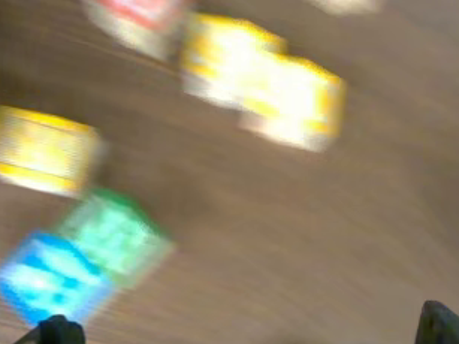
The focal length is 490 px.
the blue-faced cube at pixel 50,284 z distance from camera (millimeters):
203
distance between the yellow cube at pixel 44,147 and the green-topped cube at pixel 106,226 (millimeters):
46
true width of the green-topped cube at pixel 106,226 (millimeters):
30
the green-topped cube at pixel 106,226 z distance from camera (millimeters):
211
